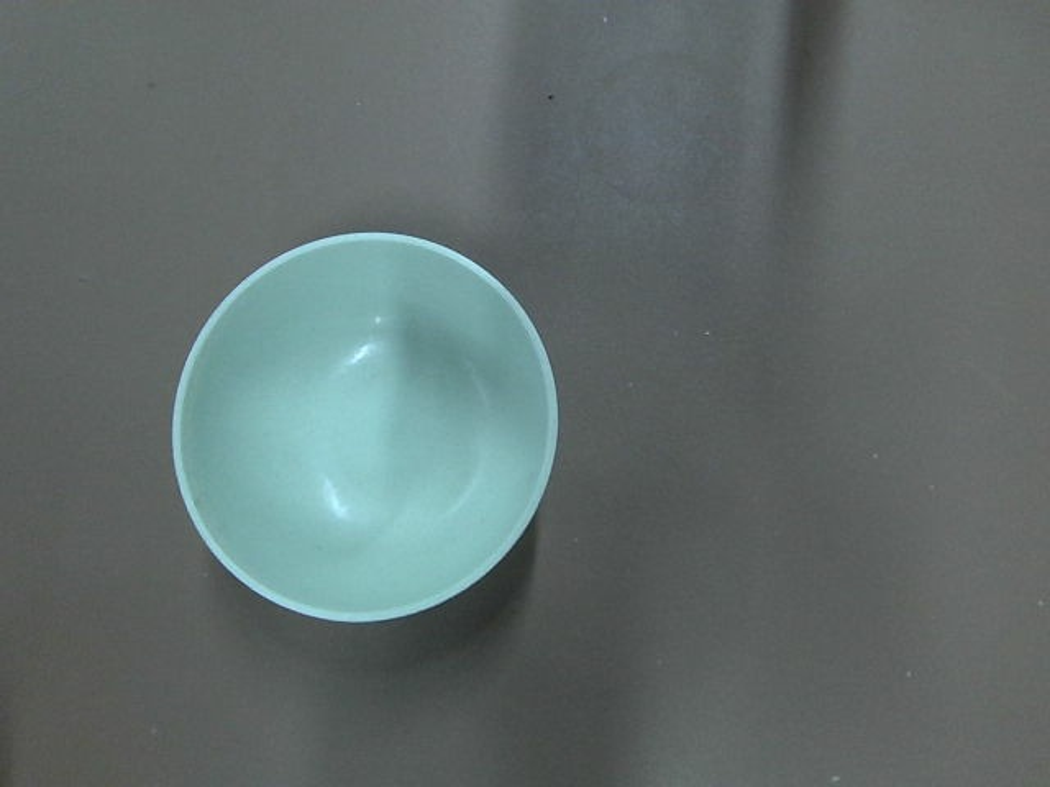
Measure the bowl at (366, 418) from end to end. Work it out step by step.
Actual size ≈ 13.4 cm
Endpoints: (365, 233), (365, 620)
Size in pixels = 620 - 233 = 387 px
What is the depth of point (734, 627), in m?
0.295
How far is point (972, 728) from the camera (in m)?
0.284
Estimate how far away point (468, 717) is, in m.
0.297
